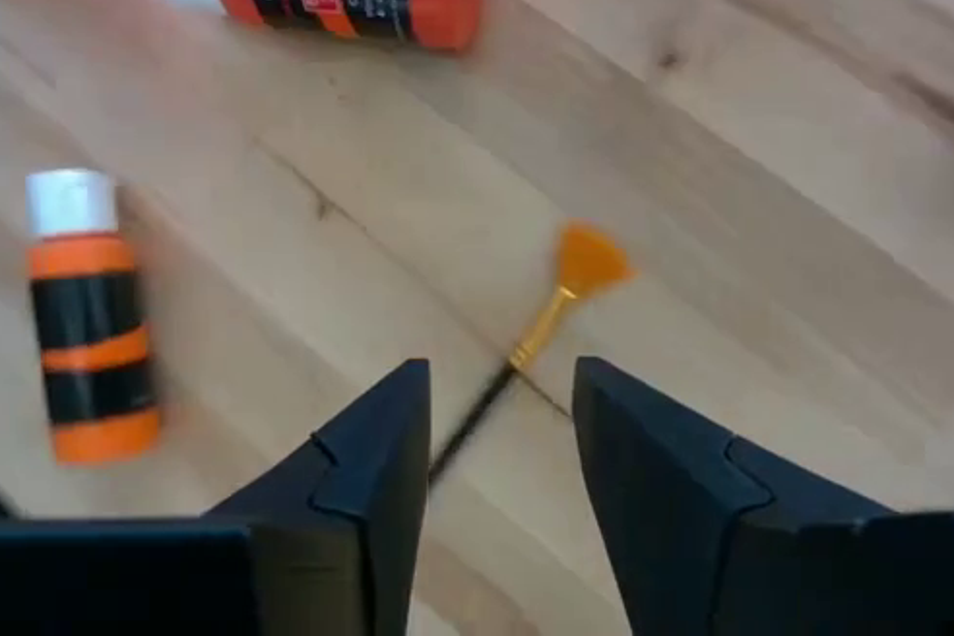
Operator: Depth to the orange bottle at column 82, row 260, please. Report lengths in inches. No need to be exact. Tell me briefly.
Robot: Looks like 8 in.
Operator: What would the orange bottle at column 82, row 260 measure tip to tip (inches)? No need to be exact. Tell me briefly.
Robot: Maybe 4 in.
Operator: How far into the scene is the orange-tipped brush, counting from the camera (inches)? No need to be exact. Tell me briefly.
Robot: The depth is 8 in.
